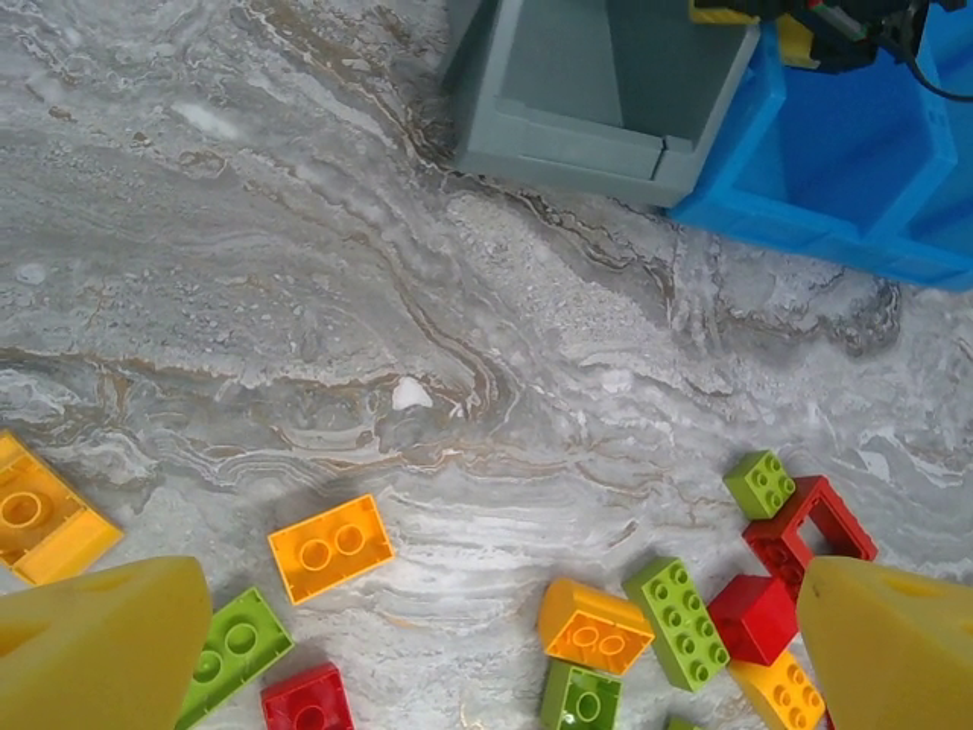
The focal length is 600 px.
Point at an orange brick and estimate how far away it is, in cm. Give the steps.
Position in the image: (329, 548)
Edge pixels: (280, 570), (384, 528)
Apparent size = sqrt((384 - 280)^2 + (570 - 528)^2) = 112 px
True size ≈ 4.7 cm
Depth = focal length * true size / apparent size = 600 * 4.7 / 112 = 25.2 cm
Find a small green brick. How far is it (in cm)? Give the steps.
Position in the image: (583, 698)
Edge pixels: (544, 693), (617, 707)
Apparent size = sqrt((617 - 544)^2 + (707 - 693)^2) = 74 px
True size ≈ 3.7 cm
Depth = focal length * true size / apparent size = 600 * 3.7 / 74 = 30.0 cm
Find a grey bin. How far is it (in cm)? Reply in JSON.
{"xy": [602, 98], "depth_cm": 42.0}
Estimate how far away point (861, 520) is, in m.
0.43
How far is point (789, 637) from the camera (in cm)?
33.4
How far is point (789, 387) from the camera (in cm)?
43.1
